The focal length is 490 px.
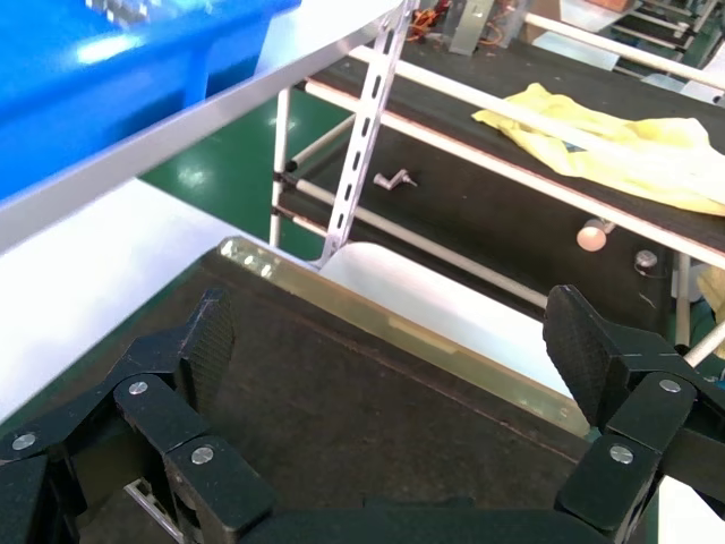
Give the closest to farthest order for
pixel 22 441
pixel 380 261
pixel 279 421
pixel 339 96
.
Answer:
pixel 22 441 → pixel 279 421 → pixel 380 261 → pixel 339 96

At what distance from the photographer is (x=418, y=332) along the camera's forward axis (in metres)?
0.552

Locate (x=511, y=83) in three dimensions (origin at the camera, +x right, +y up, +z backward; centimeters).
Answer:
(35.2, 44.7, -117.1)

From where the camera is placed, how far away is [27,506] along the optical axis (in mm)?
76

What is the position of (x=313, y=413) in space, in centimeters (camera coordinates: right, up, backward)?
(-4.6, -13.3, -46.1)

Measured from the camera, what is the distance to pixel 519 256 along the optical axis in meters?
1.350

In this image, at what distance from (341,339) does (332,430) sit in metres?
0.100

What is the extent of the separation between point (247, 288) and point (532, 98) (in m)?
0.829

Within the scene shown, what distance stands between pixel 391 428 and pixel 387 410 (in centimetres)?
1.9

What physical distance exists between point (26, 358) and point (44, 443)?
1.503 feet

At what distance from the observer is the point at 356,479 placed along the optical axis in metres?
0.433

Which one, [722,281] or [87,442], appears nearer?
[87,442]

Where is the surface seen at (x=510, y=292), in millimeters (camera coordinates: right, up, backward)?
(377, -54, -1260)

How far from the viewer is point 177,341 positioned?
0.123 meters

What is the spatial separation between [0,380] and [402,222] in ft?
3.300

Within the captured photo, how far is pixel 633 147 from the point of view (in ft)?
3.192

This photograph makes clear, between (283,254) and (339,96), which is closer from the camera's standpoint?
(283,254)

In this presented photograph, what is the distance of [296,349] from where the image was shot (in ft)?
1.639

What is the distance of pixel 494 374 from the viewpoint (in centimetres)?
54.2

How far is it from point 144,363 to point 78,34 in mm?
287

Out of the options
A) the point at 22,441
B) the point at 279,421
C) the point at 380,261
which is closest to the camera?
the point at 22,441

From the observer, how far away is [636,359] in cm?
11.7

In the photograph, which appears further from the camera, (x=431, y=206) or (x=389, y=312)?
(x=431, y=206)
